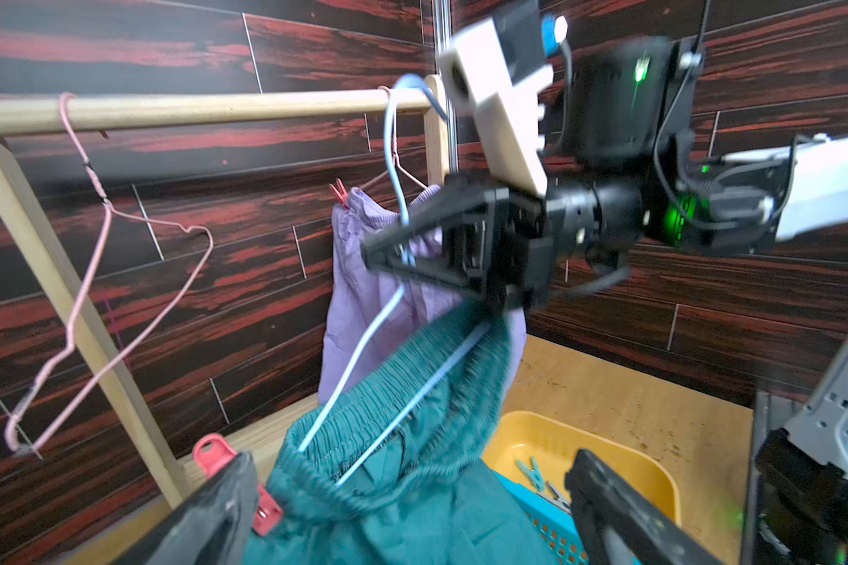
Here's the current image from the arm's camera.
Please report the left/right offset of the teal shorts at <383, 489> from the gripper. (Unit: cm) Answer in a sentence. To be in line with the teal shorts at <383, 489>, the fingertips should slide 1.5 centimetres left.
Report the distance the teal shorts at <383, 489> lies ahead of the fingertips along the gripper's heading. (Unit: cm) Answer in a sentence. Along the tool axis, the teal shorts at <383, 489> sits beyond the tool tip by 6.7 centimetres.
